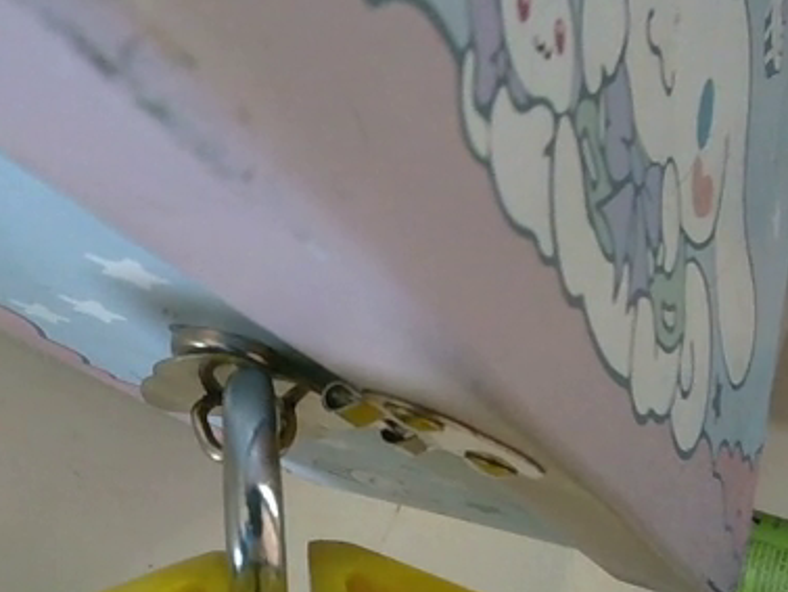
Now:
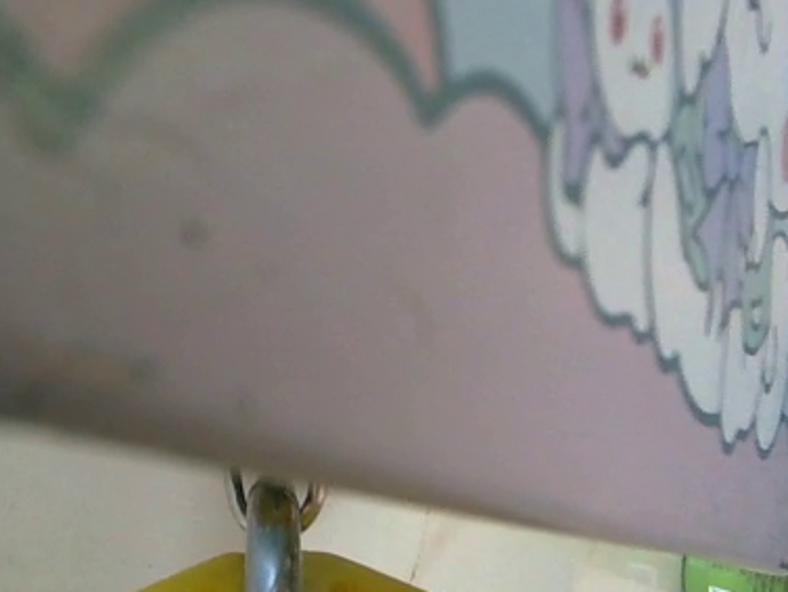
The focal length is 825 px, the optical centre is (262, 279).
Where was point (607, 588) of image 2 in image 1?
[587, 562]
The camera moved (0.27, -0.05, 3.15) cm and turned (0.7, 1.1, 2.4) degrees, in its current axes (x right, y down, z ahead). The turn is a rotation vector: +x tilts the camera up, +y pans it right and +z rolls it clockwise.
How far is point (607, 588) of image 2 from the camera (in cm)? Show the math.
Match in image 1: (587, 562)
Lens distortion: small
With the camera's turn undone = (587, 562) rotated by (-0.7, -1.1, -2.4) degrees = (582, 558)
Shift in y = 558 - 588 = -30 px
Pixels from centre = 558 - 279 = 279 px
Depth = (focal length * move down - pixels from centre * move ahead) / shift = (825 * (-0.05) - 279 * 3.15) / (-30) = (-41.25 - 878.85) / (-30) = -920.1 / (-30) = 30.7 cm
